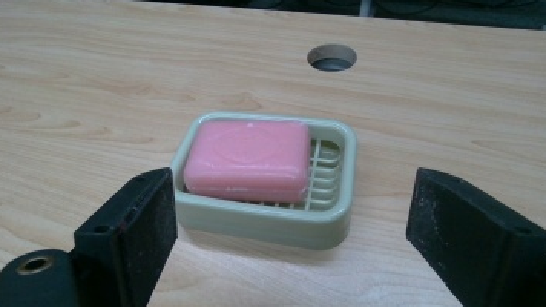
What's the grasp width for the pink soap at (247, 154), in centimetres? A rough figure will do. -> The pink soap at (247, 154) is roughly 8 cm across.
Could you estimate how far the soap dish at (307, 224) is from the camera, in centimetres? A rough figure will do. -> The soap dish at (307, 224) has a depth from the camera of 19 cm.
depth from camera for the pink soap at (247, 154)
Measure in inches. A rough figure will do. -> The distance between the lens and the pink soap at (247, 154) is 8 in.
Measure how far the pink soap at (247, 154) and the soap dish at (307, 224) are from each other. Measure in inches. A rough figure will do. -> Between the pink soap at (247, 154) and the soap dish at (307, 224), the distance is 2 in.
